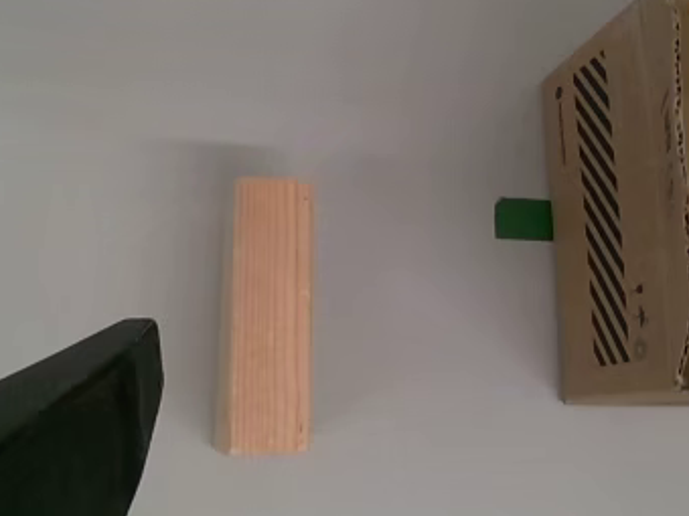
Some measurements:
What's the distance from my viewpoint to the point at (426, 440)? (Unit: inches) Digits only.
16

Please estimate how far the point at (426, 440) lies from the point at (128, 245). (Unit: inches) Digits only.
7

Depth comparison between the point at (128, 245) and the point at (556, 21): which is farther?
point at (556, 21)

